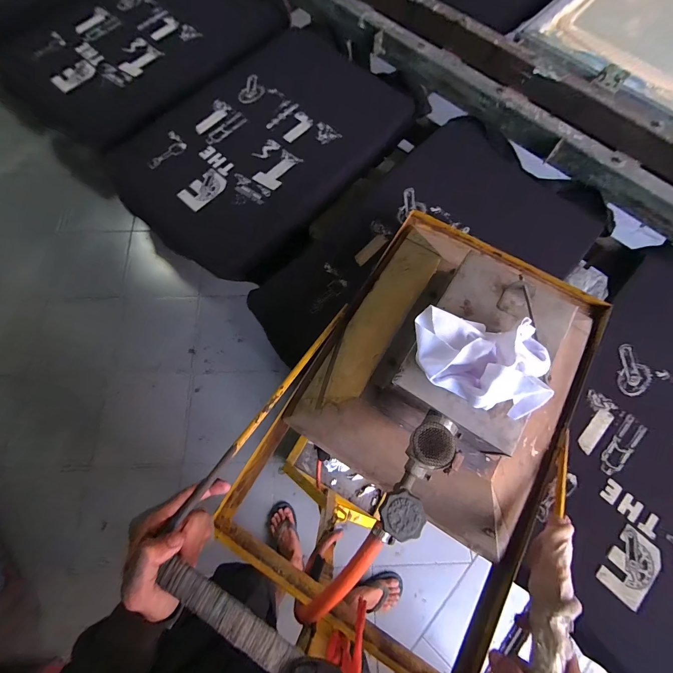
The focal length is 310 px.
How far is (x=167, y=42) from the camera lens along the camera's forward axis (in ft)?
2.453

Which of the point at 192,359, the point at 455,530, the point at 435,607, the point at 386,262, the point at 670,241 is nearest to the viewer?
the point at 455,530

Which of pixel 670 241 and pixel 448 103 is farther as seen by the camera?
pixel 448 103

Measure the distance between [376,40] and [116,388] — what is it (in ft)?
5.354

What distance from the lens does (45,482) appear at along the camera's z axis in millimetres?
1363

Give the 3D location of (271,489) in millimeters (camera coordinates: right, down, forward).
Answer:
(-268, 632, 1288)

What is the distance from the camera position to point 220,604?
0.895ft

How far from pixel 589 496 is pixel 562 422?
13.2 centimetres

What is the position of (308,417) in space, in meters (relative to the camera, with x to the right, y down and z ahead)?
(-0.041, 0.118, 0.451)

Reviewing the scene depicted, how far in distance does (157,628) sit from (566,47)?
1.280m

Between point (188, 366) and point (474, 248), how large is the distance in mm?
1357

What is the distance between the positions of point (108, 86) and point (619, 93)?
1.105 meters

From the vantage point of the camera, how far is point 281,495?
1.289m

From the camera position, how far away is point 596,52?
735mm

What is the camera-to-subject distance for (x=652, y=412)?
52.2 cm

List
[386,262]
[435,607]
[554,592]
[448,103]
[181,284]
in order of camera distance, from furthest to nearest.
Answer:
[181,284] > [435,607] > [448,103] > [386,262] > [554,592]

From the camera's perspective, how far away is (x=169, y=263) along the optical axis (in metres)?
1.572

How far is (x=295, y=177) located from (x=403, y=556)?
1343 millimetres

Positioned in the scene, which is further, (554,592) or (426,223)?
(426,223)

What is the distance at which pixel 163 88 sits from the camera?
707 mm

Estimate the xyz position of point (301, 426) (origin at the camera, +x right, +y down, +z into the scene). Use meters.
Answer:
(-0.051, 0.132, 0.454)

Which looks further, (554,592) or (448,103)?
(448,103)

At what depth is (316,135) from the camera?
0.675 m
